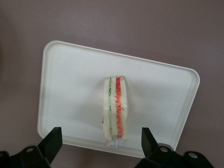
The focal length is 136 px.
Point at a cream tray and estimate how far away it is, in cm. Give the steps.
Location: (70, 87)
Opposite edges: (40, 87), (186, 118)
Size in the image = √((186 - 40)² + (118 - 87)²) = 149 px
Actual size ≈ 38.6 cm
Depth = focal length × actual size / size in the image = 136 × 38.6 / 149 = 35.2 cm
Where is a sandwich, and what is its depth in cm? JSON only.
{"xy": [115, 110], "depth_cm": 27.4}
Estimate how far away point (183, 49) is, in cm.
31.7
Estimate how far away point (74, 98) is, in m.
0.349
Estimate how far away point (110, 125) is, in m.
0.265
